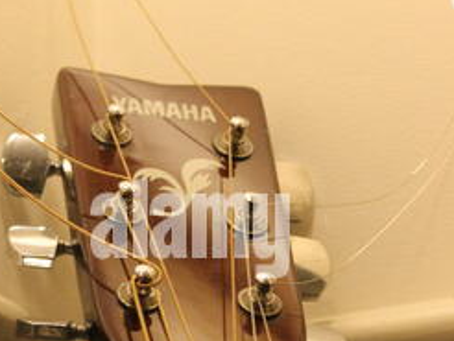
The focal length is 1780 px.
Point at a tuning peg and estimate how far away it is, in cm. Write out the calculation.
Pixel: (52, 330)
Edges: (15, 330), (91, 330)
Size in pixels = 91 - 15 = 76 px
Physical size ≈ 2.3 cm
Depth = focal length × physical size / size in pixels = 1780 × 2.3 / 76 = 53.9 cm
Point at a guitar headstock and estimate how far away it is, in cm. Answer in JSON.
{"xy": [187, 281], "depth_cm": 55.5}
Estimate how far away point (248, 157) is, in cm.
60.0
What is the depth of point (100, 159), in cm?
57.9
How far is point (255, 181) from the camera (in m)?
0.594
